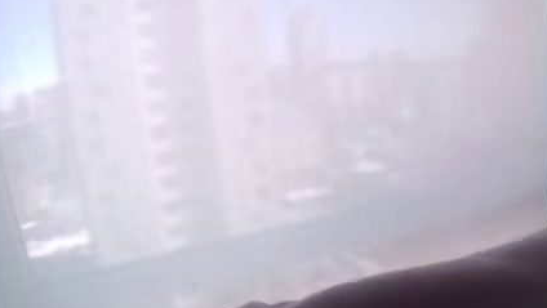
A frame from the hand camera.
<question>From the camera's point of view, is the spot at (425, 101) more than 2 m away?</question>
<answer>No</answer>
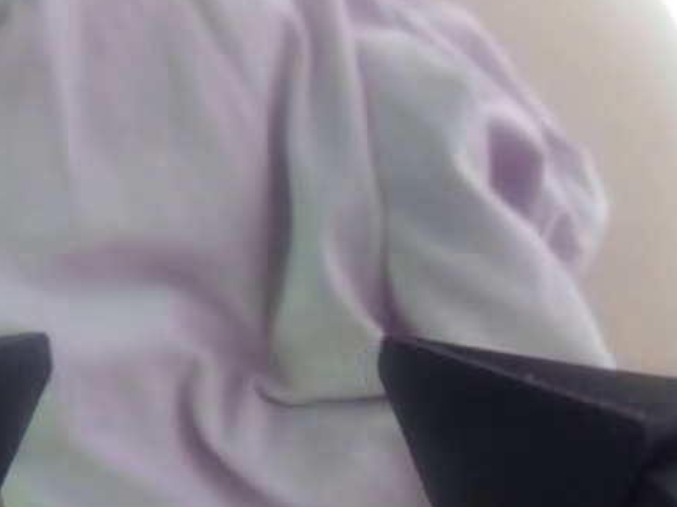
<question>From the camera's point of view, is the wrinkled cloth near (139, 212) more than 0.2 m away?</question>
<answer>No</answer>
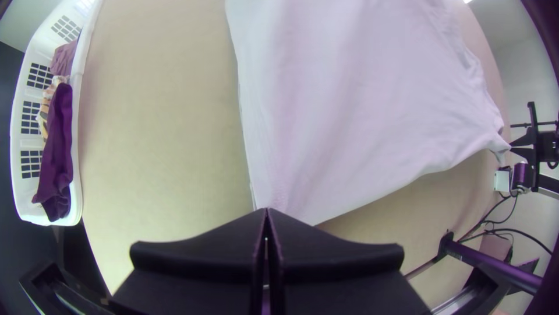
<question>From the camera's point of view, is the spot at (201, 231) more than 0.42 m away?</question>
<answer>No</answer>
